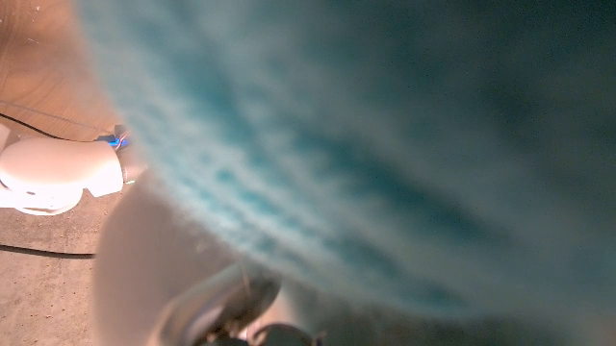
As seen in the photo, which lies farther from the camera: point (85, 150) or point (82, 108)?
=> point (82, 108)
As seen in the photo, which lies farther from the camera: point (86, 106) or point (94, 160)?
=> point (86, 106)
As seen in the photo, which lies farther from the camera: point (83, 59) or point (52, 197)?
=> point (83, 59)
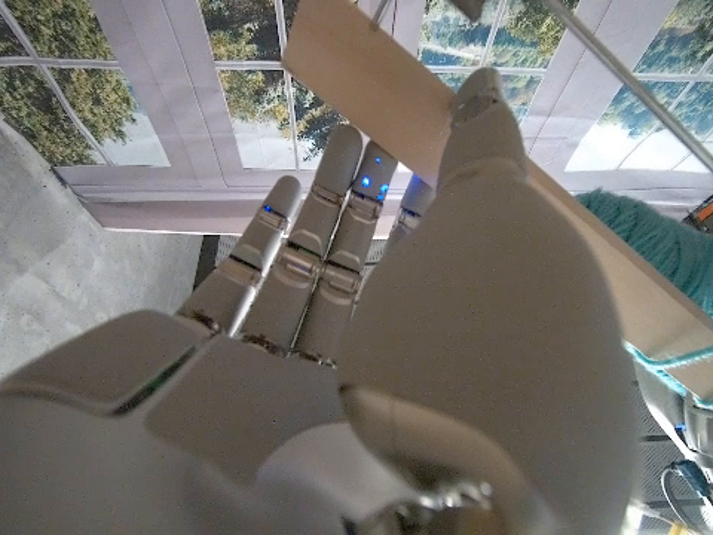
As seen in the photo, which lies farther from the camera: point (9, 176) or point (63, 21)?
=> point (9, 176)
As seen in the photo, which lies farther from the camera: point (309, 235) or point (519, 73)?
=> point (519, 73)
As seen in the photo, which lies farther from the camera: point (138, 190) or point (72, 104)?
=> point (138, 190)
